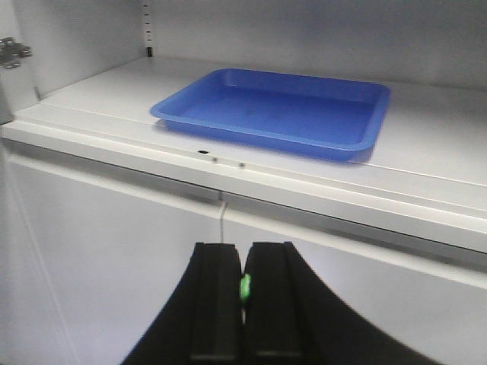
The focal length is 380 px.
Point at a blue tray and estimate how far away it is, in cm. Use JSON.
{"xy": [273, 114], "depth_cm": 61.2}
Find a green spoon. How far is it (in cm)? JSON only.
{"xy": [246, 287], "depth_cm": 9.7}
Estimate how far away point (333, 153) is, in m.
0.457
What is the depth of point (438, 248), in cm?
39.7
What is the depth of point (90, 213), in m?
0.621
